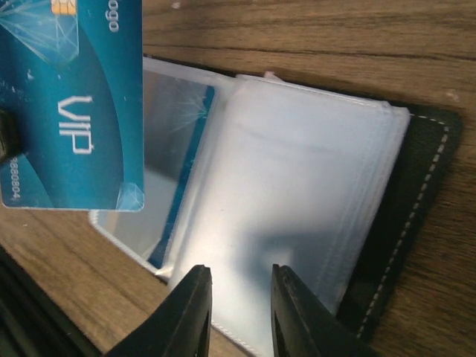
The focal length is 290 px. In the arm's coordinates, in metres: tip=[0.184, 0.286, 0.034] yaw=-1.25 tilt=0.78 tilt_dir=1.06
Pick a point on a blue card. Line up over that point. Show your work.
Blue card: pixel (71, 52)
Where the gripper would land: (255, 277)
Error right in the image ≈ -0.048 m
Error up in the image ≈ 0.079 m
Image right, in the arm's axes = (cos(yaw), sin(yaw)) = (cos(-1.25), sin(-1.25)) = (0.315, -0.949)
Image up, in the arm's axes = (-sin(yaw), cos(yaw)) = (0.949, 0.315)
Move = error right × image right + error up × image up = -0.048 × (0.315, -0.949) + 0.079 × (0.949, 0.315) = (0.060, 0.070) m
New position = tip + move = (0.184, 0.286) + (0.060, 0.070) = (0.244, 0.356) m
Length of the move = √(0.060² + 0.070²) = 0.092 m
Already lined up (within 0.02 m)? 0.092 ≥ 0.02, so no
